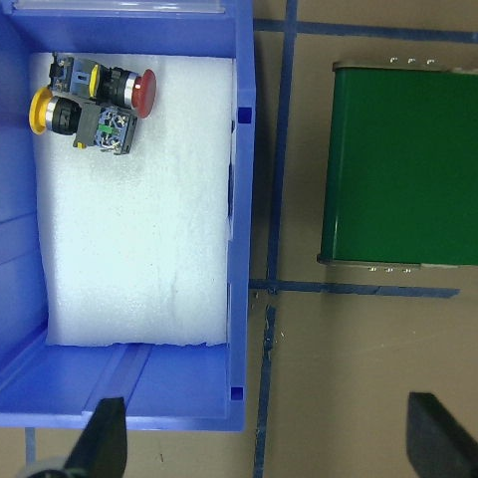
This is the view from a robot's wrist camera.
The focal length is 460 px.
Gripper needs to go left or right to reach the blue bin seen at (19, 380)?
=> left
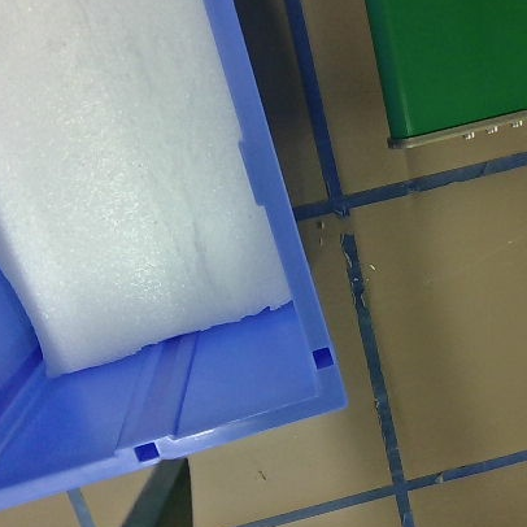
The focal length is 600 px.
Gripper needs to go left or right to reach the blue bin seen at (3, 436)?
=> left
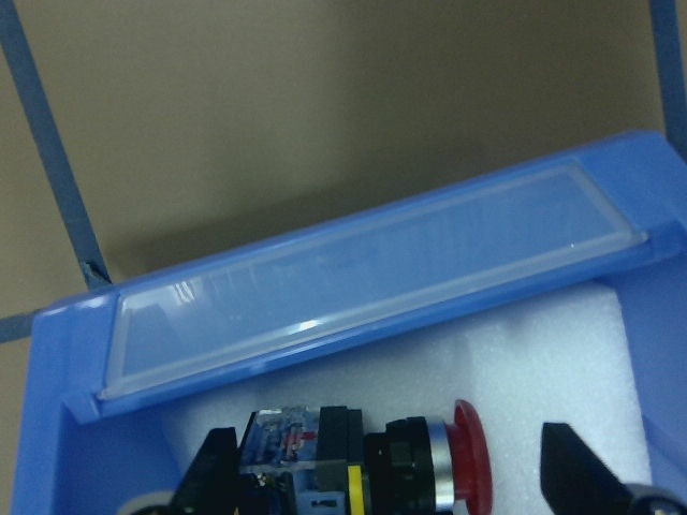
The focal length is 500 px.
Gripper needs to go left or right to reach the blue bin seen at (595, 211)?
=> right
